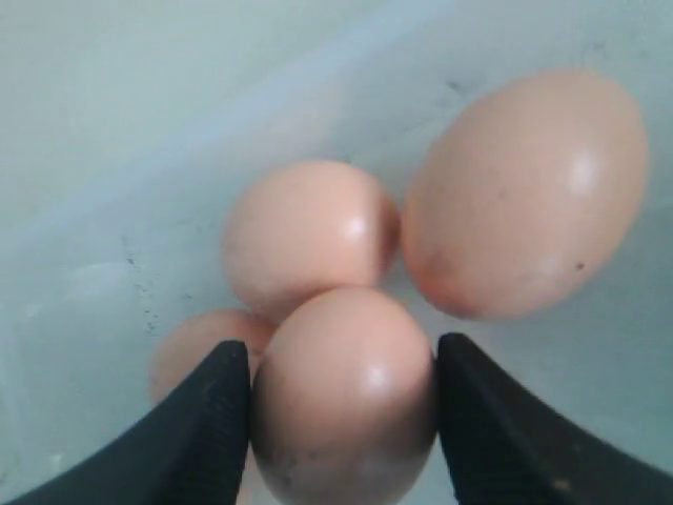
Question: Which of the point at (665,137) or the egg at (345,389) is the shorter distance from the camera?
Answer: the egg at (345,389)

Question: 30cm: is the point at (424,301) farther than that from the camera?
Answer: no

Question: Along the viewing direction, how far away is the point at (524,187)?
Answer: around 8.9cm

